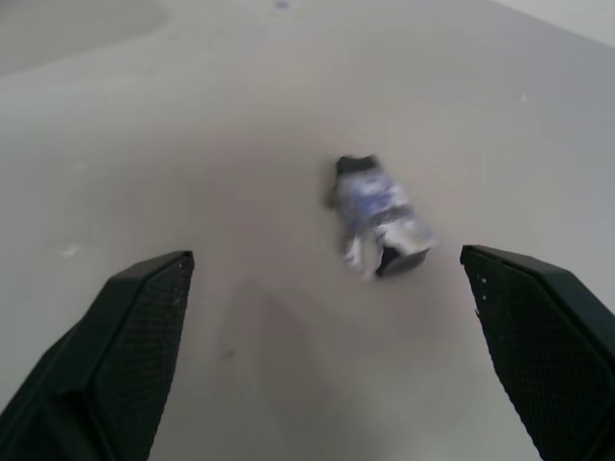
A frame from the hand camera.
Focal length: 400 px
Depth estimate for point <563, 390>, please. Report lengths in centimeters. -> Estimated at 6.6cm.
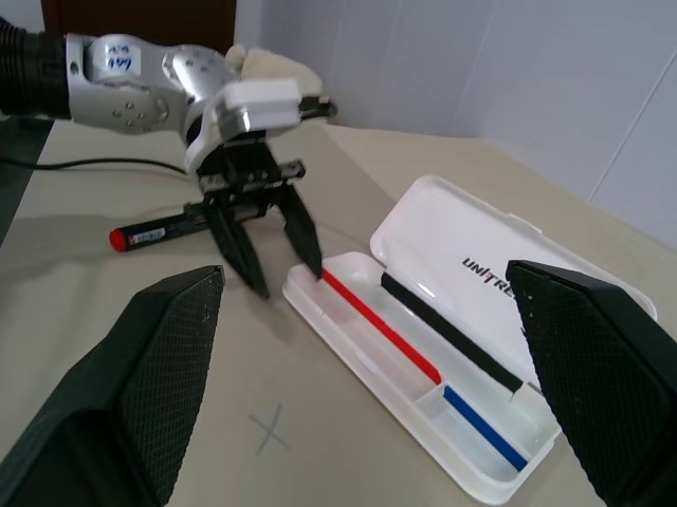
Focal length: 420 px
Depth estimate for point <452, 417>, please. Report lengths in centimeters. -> Estimated at 26.5cm.
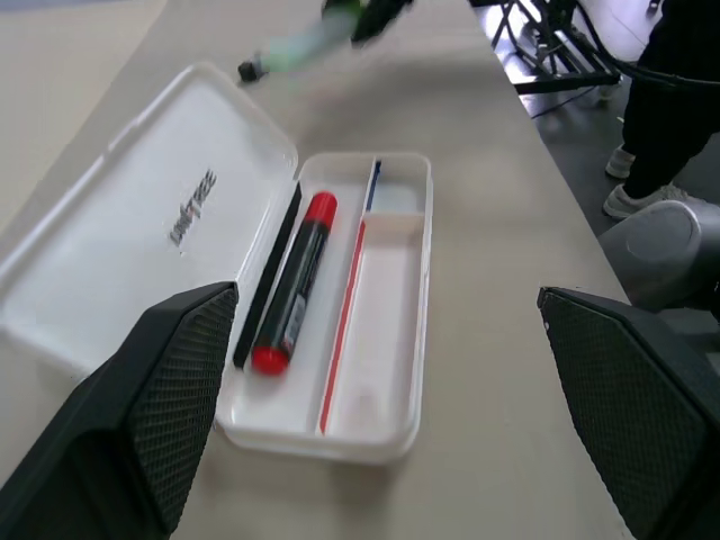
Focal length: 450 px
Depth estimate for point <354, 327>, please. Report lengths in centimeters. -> Estimated at 21.7cm.
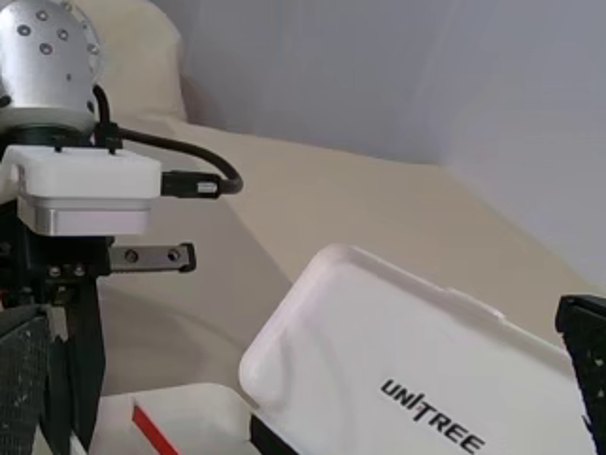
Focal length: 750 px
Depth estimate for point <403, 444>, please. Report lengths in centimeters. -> Estimated at 32.5cm.
